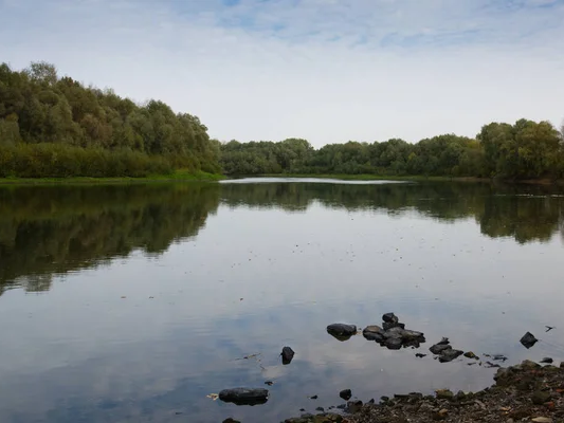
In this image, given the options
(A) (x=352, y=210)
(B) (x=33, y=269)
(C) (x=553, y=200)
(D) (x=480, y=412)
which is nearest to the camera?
(D) (x=480, y=412)

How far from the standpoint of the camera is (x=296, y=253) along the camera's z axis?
2902cm

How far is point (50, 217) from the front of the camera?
4323 centimetres

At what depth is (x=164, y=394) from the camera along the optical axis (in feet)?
37.4

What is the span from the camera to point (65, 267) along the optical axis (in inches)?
960

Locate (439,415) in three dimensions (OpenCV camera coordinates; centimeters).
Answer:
(284, 367, 989)

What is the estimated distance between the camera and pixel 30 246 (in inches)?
1146

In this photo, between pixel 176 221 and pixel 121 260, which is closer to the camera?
pixel 121 260

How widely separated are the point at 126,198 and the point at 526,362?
58.7m

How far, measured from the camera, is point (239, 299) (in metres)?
19.0

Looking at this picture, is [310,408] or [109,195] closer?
[310,408]

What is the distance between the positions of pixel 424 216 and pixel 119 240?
2743 cm

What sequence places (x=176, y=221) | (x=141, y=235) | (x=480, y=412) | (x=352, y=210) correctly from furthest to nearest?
(x=352, y=210), (x=176, y=221), (x=141, y=235), (x=480, y=412)

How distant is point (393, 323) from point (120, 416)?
839 centimetres

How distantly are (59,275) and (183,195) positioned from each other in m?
55.4

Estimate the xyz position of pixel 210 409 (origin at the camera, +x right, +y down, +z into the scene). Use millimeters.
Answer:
(-1417, 3907, 10795)

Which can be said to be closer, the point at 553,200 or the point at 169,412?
the point at 169,412

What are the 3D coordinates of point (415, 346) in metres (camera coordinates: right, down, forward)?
(3.54, 3.58, 14.56)

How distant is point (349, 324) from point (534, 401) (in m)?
6.70

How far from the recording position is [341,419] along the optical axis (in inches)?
392

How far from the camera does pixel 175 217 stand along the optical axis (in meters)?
46.1

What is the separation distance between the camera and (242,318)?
1681 centimetres

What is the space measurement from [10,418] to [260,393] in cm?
478
